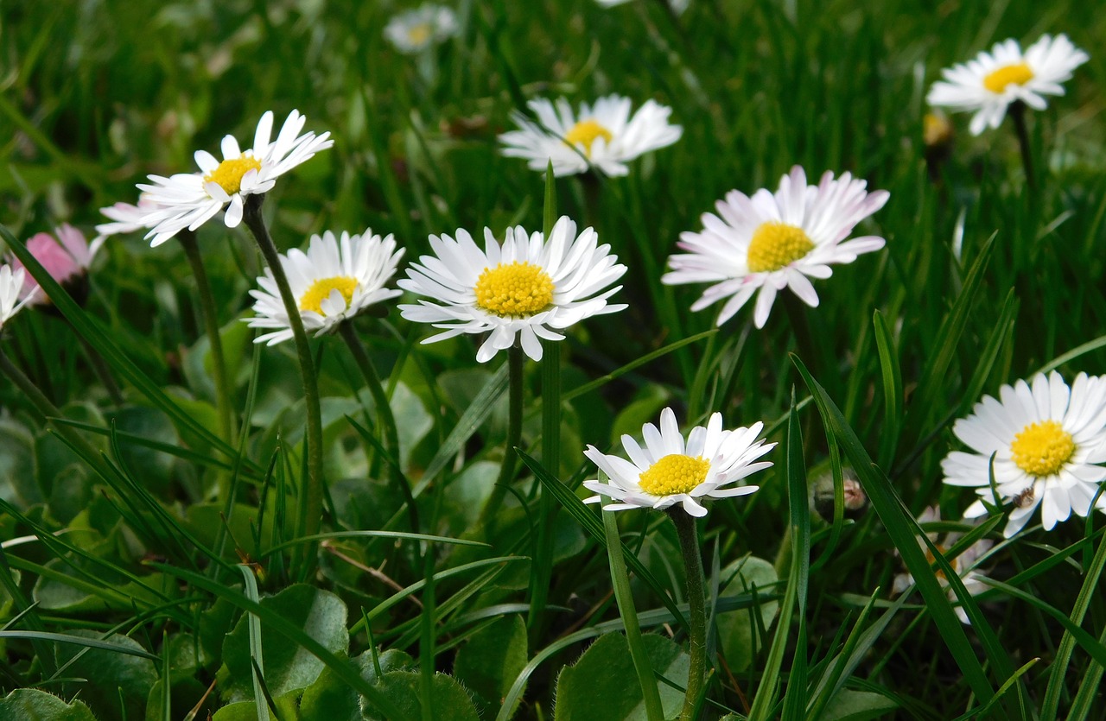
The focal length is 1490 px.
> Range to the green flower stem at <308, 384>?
Around 0.154 meters.
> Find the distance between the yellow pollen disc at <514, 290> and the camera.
Around 0.148 meters.
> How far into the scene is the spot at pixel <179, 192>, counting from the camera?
Around 0.155 meters.
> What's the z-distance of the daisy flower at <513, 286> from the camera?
Around 0.149 meters.
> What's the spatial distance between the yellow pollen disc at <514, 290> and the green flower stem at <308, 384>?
Around 0.024 meters.
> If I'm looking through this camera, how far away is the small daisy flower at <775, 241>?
Around 0.164 meters.
